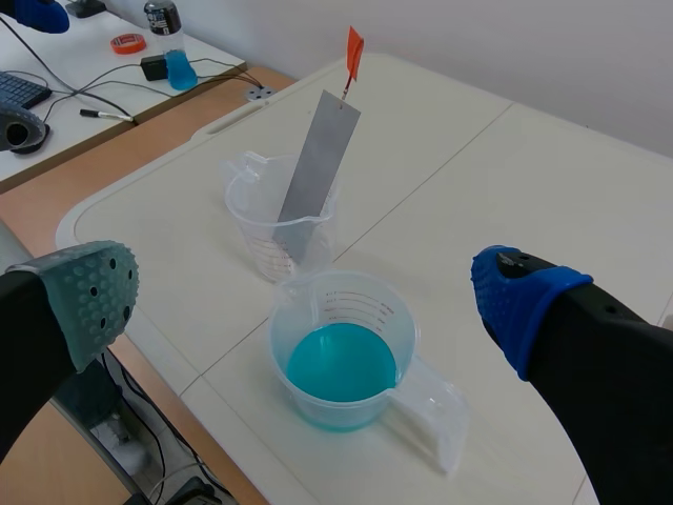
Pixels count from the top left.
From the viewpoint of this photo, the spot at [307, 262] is 14.2 inches away.
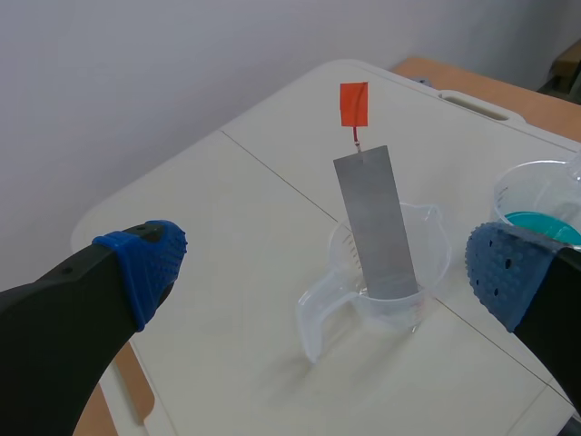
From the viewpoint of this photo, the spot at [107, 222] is 19.3 inches away.
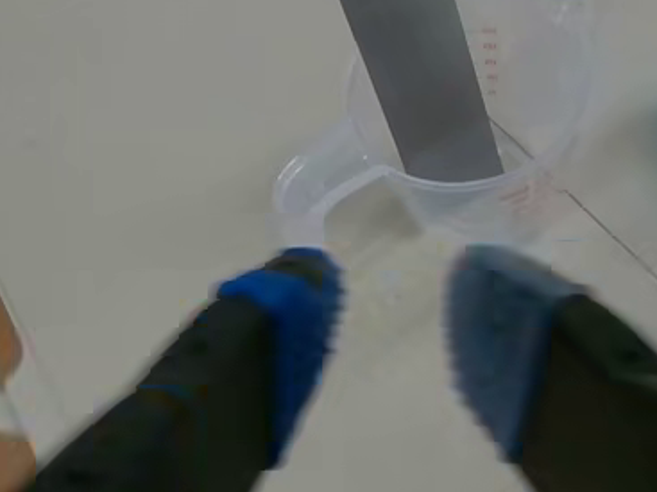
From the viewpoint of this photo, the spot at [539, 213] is 12.6 inches away.
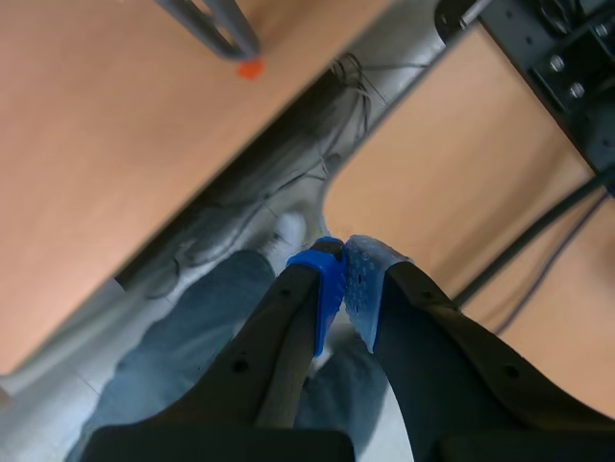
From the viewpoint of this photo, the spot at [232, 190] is 23.0 inches away.
